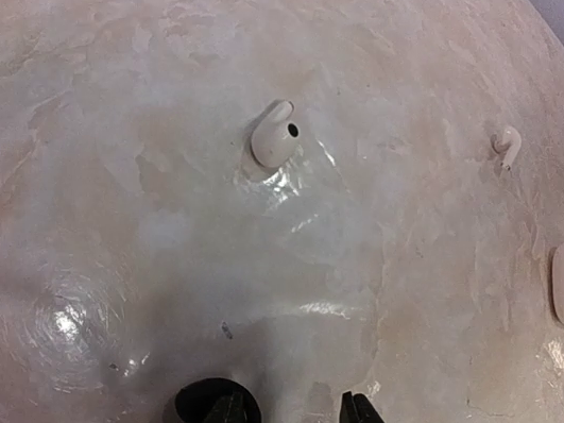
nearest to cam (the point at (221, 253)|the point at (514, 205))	point at (221, 253)
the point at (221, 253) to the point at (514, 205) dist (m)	0.174
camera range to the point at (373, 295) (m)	0.137
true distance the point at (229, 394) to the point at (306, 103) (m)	0.116
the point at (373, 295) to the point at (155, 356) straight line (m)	0.081
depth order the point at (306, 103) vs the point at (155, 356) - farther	point at (306, 103)
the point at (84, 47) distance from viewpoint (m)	0.124
